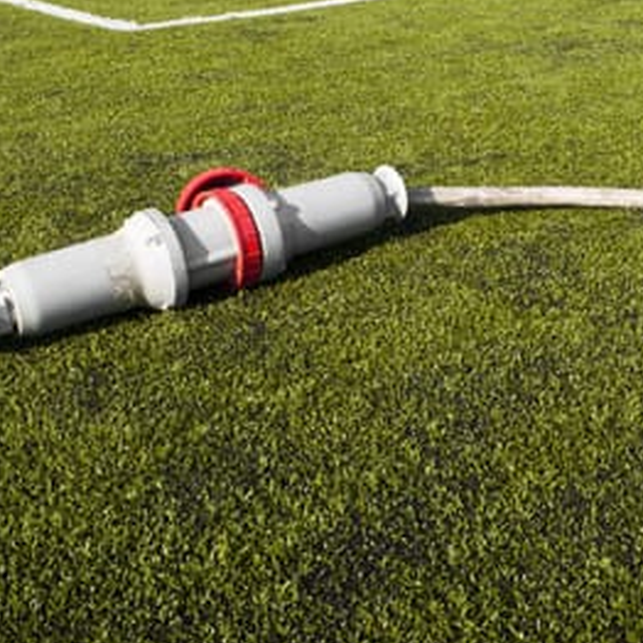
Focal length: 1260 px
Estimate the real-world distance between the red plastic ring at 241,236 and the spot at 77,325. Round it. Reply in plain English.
It comes to 8 inches.
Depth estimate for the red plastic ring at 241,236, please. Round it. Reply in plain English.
That's 53 inches.
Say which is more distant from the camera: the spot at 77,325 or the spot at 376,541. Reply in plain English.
Probably the spot at 77,325.
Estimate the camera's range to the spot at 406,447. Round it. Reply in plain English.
Estimated at 46 inches.
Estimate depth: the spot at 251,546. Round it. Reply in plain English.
The camera is 42 inches from the spot at 251,546.
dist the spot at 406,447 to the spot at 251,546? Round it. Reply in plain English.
7 inches
